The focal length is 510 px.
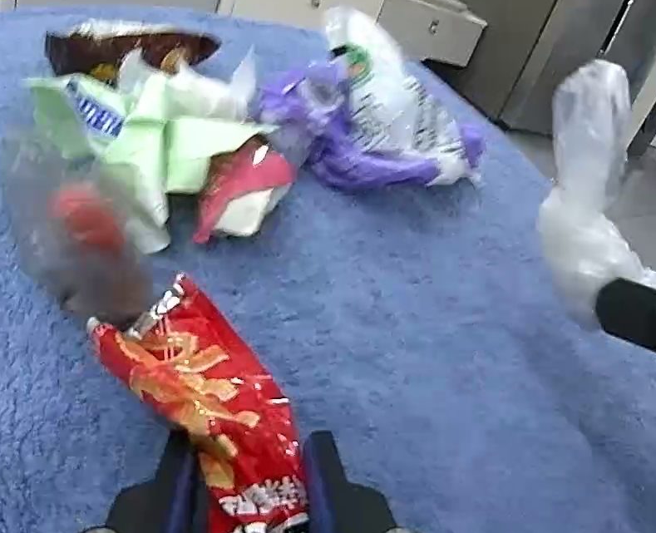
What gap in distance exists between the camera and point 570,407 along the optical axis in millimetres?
203

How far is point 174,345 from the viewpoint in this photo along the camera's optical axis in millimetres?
118

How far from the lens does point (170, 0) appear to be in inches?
48.82

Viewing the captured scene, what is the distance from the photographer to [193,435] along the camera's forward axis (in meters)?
0.105

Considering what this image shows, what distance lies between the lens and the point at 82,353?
141 mm

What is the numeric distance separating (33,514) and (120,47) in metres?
0.238

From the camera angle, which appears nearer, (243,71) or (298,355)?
(298,355)

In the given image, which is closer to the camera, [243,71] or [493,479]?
[493,479]

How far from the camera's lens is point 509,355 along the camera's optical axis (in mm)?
212

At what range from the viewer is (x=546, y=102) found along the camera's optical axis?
202.1cm

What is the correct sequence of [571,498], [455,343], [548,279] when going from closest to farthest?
[571,498], [455,343], [548,279]

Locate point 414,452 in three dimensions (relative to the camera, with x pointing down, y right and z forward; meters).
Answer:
(0.060, 0.030, 0.158)

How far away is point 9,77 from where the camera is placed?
0.241 metres

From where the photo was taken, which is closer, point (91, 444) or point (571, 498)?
point (91, 444)

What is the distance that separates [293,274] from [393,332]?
45 mm

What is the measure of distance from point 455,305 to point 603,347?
0.101m

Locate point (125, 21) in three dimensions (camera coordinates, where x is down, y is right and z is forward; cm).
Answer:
(-19.3, -14.7, 33.8)

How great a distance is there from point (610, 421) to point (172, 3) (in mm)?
1431

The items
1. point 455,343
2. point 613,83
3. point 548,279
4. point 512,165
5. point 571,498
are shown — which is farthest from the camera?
point 512,165

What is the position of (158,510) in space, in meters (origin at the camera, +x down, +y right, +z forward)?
(0.044, -0.030, 0.081)

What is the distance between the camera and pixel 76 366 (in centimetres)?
13.7

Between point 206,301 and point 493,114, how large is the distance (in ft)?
7.118

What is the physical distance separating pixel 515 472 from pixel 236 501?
0.368 ft
